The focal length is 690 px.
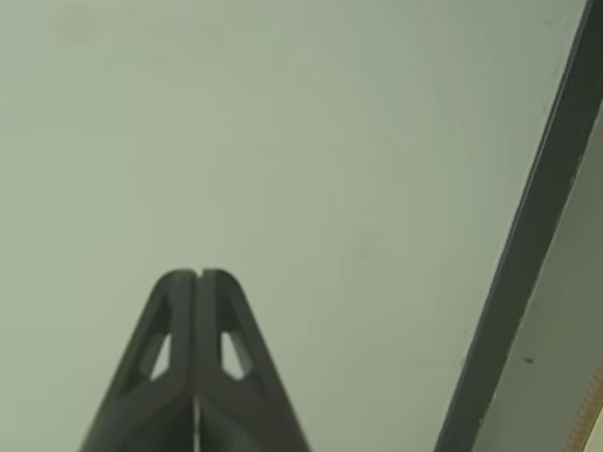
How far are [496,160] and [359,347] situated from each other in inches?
10.09

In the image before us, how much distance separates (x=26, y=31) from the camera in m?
0.561

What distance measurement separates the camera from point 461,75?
0.678 meters

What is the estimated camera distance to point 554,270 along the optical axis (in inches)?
30.81

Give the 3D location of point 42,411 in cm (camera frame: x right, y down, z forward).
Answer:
(-29.2, 21.1, 74.4)

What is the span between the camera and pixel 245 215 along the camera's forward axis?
692 millimetres

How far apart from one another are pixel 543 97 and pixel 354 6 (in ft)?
0.715

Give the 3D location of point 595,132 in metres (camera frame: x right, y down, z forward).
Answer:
(0.290, -0.092, 0.725)

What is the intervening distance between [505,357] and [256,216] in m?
0.373

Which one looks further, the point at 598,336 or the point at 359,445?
the point at 359,445

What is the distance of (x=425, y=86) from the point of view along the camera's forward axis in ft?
2.212

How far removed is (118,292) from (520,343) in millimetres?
469

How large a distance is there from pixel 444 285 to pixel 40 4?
507 millimetres

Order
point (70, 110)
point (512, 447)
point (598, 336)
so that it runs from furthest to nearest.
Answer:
point (512, 447), point (598, 336), point (70, 110)

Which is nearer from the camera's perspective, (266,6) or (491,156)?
(266,6)

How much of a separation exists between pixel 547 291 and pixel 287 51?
40.0 cm

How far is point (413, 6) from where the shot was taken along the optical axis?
0.635m

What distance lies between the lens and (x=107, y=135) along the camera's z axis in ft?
2.028

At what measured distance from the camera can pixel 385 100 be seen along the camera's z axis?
0.670 meters

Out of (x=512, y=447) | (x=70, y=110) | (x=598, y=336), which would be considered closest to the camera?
(x=70, y=110)

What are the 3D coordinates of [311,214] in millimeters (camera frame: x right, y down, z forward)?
(9, -12, 708)

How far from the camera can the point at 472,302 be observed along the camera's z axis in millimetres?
812

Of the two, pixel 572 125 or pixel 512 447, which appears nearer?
pixel 572 125
